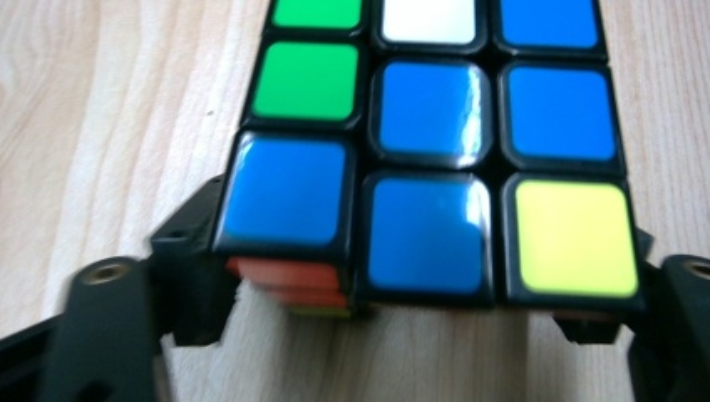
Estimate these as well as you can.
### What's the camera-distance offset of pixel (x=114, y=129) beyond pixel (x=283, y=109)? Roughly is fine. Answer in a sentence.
The camera's distance to pixel (x=114, y=129) is greater than its distance to pixel (x=283, y=109) by 61 mm.

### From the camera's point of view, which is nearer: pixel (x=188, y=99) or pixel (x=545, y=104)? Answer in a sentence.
In the comparison between pixel (x=188, y=99) and pixel (x=545, y=104), the closer to the camera is pixel (x=545, y=104).

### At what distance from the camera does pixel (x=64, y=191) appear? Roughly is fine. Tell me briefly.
The camera sees pixel (x=64, y=191) at a depth of 116 mm.

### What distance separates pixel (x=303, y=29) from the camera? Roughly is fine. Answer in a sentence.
From the viewpoint of this photo, pixel (x=303, y=29) is 69 mm away.

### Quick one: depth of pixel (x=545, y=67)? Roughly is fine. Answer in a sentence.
From the look of it, pixel (x=545, y=67) is 64 mm from the camera.

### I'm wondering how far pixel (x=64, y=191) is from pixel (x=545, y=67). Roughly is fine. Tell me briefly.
The estimated distance from pixel (x=64, y=191) to pixel (x=545, y=67) is 140 mm.

